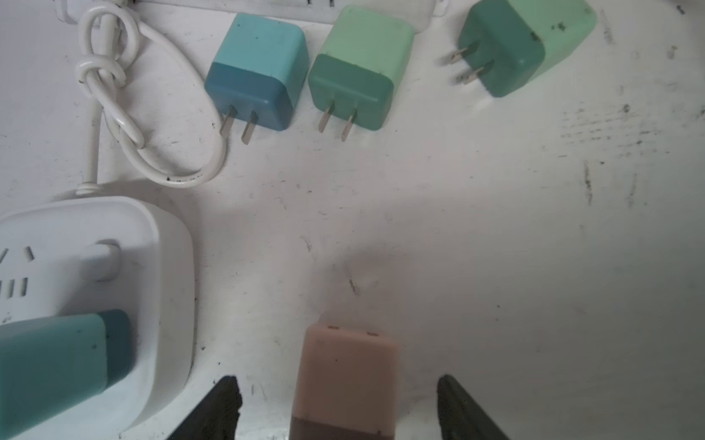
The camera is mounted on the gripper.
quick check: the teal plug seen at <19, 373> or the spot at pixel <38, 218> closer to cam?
Should be the teal plug seen at <19, 373>.
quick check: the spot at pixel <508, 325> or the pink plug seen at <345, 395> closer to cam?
Should be the pink plug seen at <345, 395>.
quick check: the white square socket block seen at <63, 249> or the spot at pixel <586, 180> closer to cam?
Should be the white square socket block seen at <63, 249>.
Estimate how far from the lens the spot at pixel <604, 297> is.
It's about 14.0 centimetres away.
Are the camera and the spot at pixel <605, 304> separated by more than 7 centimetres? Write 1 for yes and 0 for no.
1
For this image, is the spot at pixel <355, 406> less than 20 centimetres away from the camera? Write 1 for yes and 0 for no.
1
